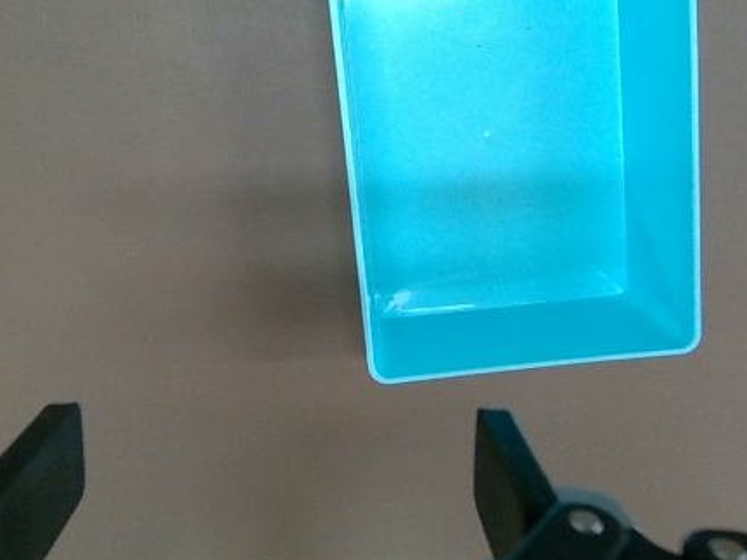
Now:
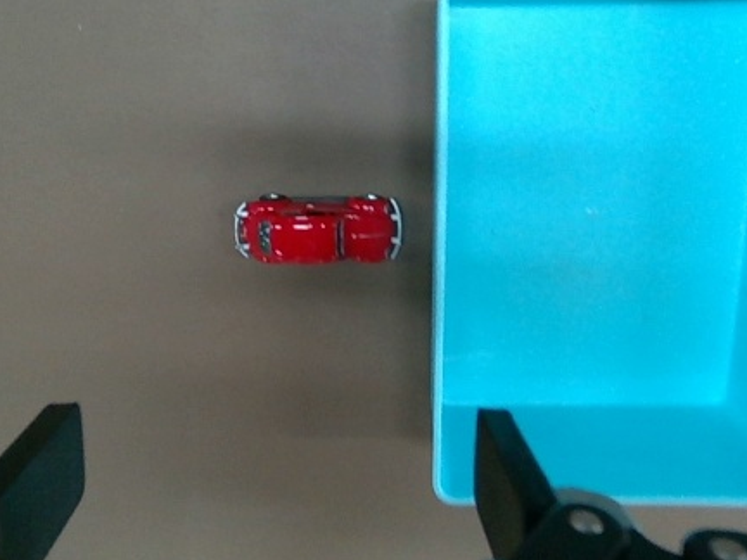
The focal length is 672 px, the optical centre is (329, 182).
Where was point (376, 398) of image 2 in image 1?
[326, 316]
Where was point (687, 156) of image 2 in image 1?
[563, 78]
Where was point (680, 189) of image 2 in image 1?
[561, 107]
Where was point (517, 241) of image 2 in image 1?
[430, 165]
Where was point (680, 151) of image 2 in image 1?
[557, 74]
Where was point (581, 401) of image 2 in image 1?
[503, 301]
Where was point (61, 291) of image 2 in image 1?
[45, 247]
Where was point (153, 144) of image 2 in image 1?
[113, 111]
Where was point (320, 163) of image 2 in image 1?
[256, 113]
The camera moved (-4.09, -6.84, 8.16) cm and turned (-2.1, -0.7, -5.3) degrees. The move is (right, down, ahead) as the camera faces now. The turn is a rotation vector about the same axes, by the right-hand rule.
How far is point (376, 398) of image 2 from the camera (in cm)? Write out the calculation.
Match in image 1: (326, 316)
Lens distortion: small
With the camera's turn undone = (326, 316) rotated by (2.1, 0.7, 5.3) degrees = (323, 290)
Parallax in y = 290 − 398 = -108 px
Pixels from centre = 290 − 182 = 108 px
Depth = (focal length × move down − pixels from centre × move ahead) ÷ parallax = (672 × (-6.84) − 108 × 8.16) ÷ (-108) = (-4596.48 − 881.28) ÷ (-108) = -5477.76 ÷ (-108) = 50.7 cm
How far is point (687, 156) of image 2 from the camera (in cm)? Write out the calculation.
Match in image 1: (563, 78)
Lens distortion: small
With the camera's turn undone = (563, 78) rotated by (2.1, 0.7, 5.3) degrees = (583, 75)
Parallax in x = 583 − 687 = -104 px
Pixels from centre = 583 − 329 = 254 px
Depth = (focal length × move right − pixels from centre × move ahead) ÷ parallax = (672 × (-4.09) − 254 × 8.16) ÷ (-104) = (-2748.48 − 2072.64) ÷ (-104) = -4821.12 ÷ (-104) = 46.4 cm
